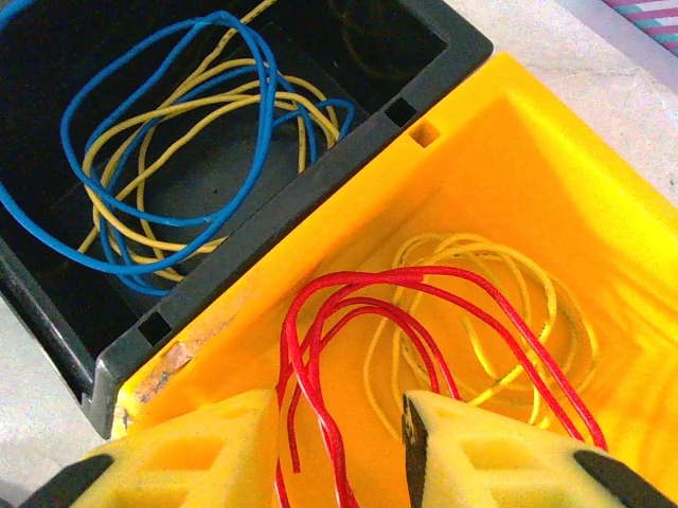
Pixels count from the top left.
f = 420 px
(1) Distance of point (373, 391) from the lens?
Solution: Roughly 6.8 inches
(2) How far does the camera sit from point (86, 115)?
Solution: Roughly 6.6 inches
(3) Compared to point (546, 257), how much farther from the lens is point (172, 76)?
Solution: Roughly 1.3 inches
(4) How far from the camera would you say point (473, 292) is?
Solution: Roughly 6.8 inches
(5) Point (370, 35) or point (173, 77), farther from camera?
Solution: Point (173, 77)
